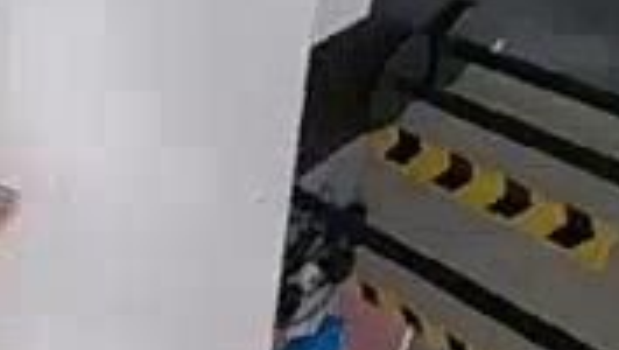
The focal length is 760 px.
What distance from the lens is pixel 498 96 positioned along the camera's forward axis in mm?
3061

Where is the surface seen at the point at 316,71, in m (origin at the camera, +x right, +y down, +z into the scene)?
(0.009, -0.279, 2.129)

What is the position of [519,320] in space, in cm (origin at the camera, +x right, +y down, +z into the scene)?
(41.2, 29.5, 160.2)

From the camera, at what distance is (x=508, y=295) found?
256.9 centimetres

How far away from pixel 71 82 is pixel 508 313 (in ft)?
4.54

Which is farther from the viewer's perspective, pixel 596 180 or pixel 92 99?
pixel 596 180

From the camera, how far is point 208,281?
57.3 cm

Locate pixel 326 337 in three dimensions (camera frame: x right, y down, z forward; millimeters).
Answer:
(59, 637, 2984)

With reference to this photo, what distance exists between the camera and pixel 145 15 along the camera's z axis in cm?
39.2

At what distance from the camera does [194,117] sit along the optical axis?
466 millimetres

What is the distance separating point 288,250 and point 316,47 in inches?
27.91

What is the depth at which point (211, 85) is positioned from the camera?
46.5cm

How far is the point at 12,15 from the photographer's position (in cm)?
32.2

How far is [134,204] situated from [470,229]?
2.20 m

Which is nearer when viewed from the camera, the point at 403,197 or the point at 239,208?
the point at 239,208

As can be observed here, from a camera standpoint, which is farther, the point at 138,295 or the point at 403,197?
the point at 403,197

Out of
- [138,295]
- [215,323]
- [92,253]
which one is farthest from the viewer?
[215,323]

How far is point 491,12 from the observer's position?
301.1 cm

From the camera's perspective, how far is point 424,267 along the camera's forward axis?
66.76 inches

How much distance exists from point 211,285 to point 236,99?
160 millimetres

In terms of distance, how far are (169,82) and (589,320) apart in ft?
7.35

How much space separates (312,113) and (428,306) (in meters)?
0.93

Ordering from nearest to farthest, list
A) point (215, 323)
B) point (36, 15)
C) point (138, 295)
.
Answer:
point (36, 15) → point (138, 295) → point (215, 323)
